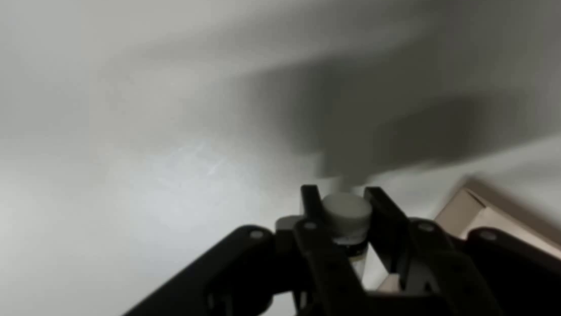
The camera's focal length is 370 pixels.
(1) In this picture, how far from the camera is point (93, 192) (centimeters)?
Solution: 20.9 cm
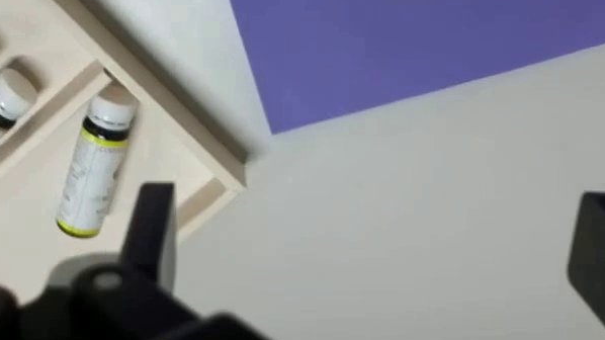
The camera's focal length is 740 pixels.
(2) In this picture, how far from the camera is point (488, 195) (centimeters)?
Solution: 41.5 cm
